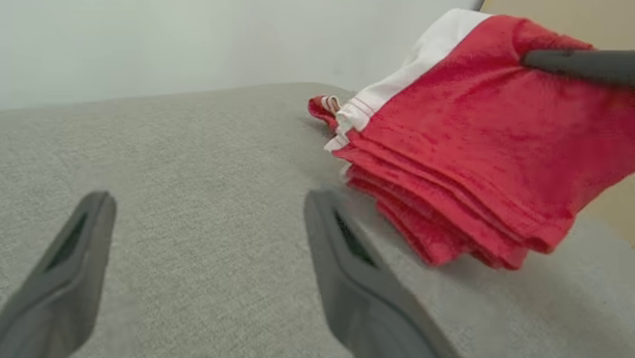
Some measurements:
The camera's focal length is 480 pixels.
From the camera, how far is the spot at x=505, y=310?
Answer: 31.9 centimetres
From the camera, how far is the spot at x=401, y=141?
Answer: 32.9 centimetres
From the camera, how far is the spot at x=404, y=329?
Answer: 7.5 centimetres
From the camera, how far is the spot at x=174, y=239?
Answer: 23.9 centimetres
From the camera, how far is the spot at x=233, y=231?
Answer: 26.4 centimetres
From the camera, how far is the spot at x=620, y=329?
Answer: 36.3 centimetres
